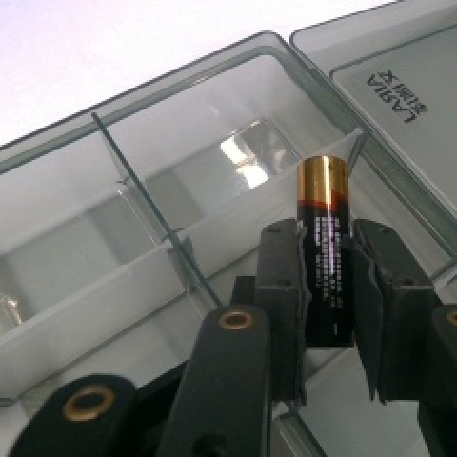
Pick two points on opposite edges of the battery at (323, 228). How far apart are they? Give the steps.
Real size ~ 4.3 cm
Edges: (320, 156), (329, 345)
Apparent size = sqrt((329 - 320)**2 + (345 - 156)**2) = 189 px
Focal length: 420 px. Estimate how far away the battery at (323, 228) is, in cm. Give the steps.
Distance = focal length * real size / apparent size = 420 * 4.3 / 189 = 9.6 cm
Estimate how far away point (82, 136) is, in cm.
12.3
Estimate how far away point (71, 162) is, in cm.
12.8
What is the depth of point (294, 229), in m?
0.096
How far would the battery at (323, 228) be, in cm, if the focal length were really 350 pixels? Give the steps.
Distance = focal length * real size / apparent size = 350 * 4.3 / 189 = 8.0 cm
